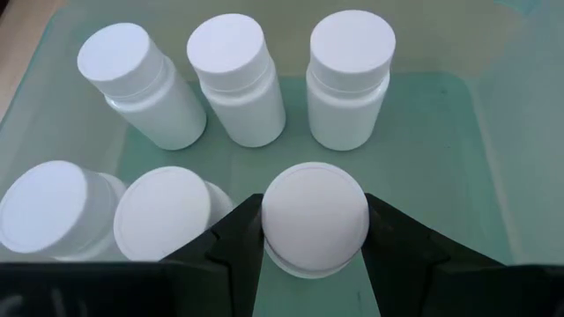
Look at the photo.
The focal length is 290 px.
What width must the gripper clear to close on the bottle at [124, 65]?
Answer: 3.8 cm
